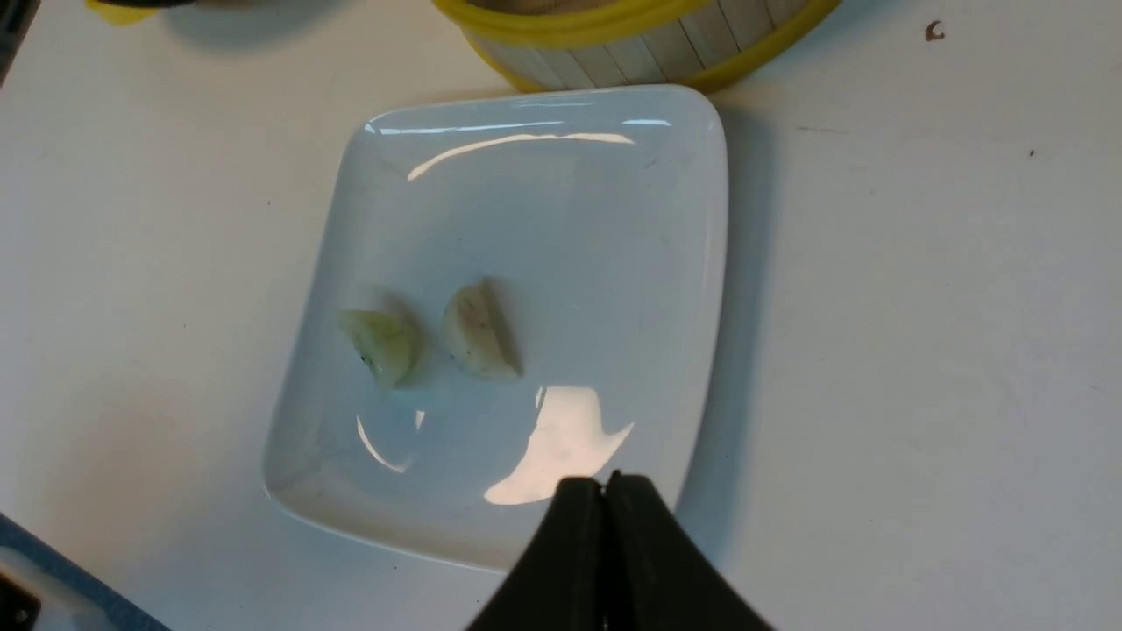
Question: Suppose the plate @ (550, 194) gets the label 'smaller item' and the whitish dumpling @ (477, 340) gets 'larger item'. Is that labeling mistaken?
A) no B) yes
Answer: B

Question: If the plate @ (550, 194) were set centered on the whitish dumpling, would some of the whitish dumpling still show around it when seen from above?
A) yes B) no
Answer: B

